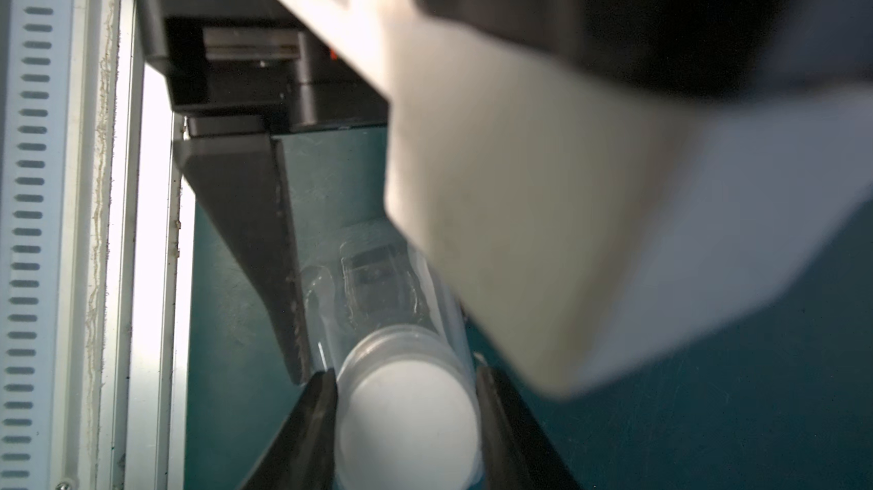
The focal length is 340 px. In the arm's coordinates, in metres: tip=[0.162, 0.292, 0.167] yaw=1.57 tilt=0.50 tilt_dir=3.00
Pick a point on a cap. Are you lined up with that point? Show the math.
Cap: pixel (409, 439)
Spot straight below the gripper: (398, 391)
Error right in the image: about 0.002 m
Error up in the image: about -0.006 m
Image right, in the arm's axes = (cos(yaw), sin(yaw)) = (cos(1.57), sin(1.57)) = (0.001, 1.000)
Image up, in the arm's axes = (-sin(yaw), cos(yaw)) = (-1.000, 0.001)
Move = error right * image right + error up * image up = 0.002 * (0.001, 1.000) + (-0.006) * (-1.000, 0.001) = (0.006, 0.002) m
Target = tip + move = (0.162, 0.292) + (0.006, 0.002) = (0.168, 0.294) m
Length of the move = sqrt(0.006^2 + 0.002^2) = 0.006 m
Lined up (within 0.02 m)? 0.006 < 0.02, so yes
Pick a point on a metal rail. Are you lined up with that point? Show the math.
Metal rail: pixel (153, 227)
Spot straight below the gripper: (398, 391)
Error right in the image: about -0.164 m
Error up in the image: about 0.033 m
Image right, in the arm's axes = (cos(yaw), sin(yaw)) = (cos(1.57), sin(1.57)) = (0.001, 1.000)
Image up, in the arm's axes = (-sin(yaw), cos(yaw)) = (-1.000, 0.001)
Move = error right * image right + error up * image up = -0.164 * (0.001, 1.000) + 0.033 * (-1.000, 0.001) = (-0.033, -0.164) m
Target = tip + move = (0.162, 0.292) + (-0.033, -0.164) = (0.129, 0.128) m
Length of the move = sqrt((-0.033)^2 + (-0.164)^2) = 0.167 m
Lined up (within 0.02 m)? 0.167 >= 0.02, so no
